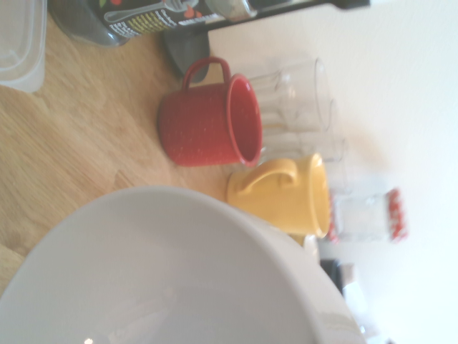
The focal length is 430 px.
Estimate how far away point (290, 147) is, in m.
0.57
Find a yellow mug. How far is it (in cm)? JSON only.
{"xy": [285, 191], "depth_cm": 49.2}
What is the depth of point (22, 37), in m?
0.26
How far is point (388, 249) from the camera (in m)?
0.72
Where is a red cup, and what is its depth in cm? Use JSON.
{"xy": [209, 123], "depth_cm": 37.7}
